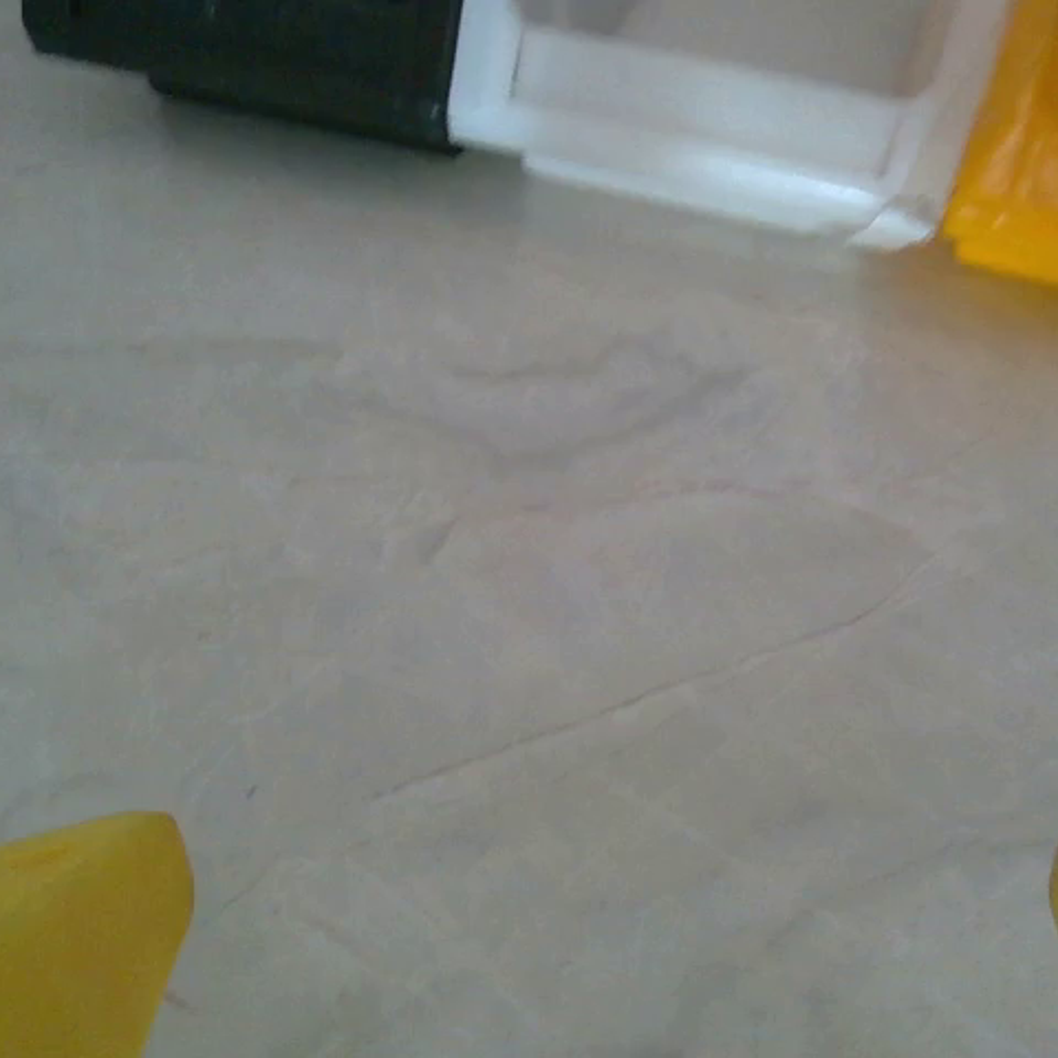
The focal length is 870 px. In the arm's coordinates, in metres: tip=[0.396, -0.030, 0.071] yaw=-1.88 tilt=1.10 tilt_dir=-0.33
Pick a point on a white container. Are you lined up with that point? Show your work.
White container: at (805, 115)
Going straight down, the gripper lands at: (602, 959)
Gap right in the image: about 0.043 m
Gap up in the image: about 0.162 m
Image right, in the arm's axes = (cos(yaw), sin(yaw)) = (cos(-1.88), sin(-1.88)) = (-0.304, -0.953)
Image up, in the arm's axes = (-sin(yaw), cos(yaw)) = (0.953, -0.304)
Move = gap right * image right + gap up * image up = 0.043 * (-0.304, -0.953) + 0.162 * (0.953, -0.304) = (0.141, -0.090) m
Goal = tip + move = (0.396, -0.030) + (0.141, -0.090) = (0.537, -0.120) m
Length of the move = sqrt(0.141^2 + (-0.090)^2) = 0.167 m
Lined up (within 0.02 m)? 0.167 >= 0.02, so no
